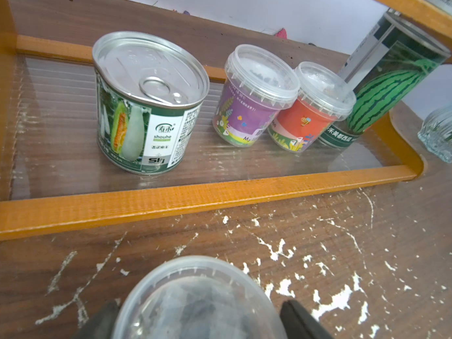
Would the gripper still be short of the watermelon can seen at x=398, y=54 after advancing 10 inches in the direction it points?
no

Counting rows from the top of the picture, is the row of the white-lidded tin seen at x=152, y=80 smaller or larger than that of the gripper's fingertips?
The row number is smaller for the white-lidded tin seen at x=152, y=80.

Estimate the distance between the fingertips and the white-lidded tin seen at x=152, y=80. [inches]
The fingertips are 5.0 inches from the white-lidded tin seen at x=152, y=80.

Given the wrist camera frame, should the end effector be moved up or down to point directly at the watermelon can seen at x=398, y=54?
The answer is up.

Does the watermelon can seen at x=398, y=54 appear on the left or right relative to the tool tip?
Hmm, right.

